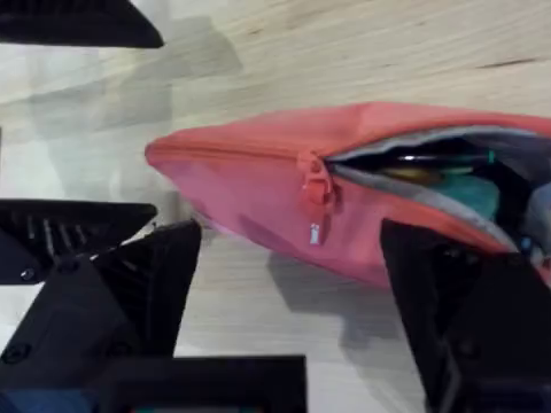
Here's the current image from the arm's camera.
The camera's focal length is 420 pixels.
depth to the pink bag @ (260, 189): 22cm
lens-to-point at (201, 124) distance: 33cm
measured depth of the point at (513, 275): 13cm
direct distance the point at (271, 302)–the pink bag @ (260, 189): 11cm
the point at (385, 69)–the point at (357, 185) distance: 12cm
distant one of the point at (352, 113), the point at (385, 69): the point at (385, 69)
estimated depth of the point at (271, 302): 30cm
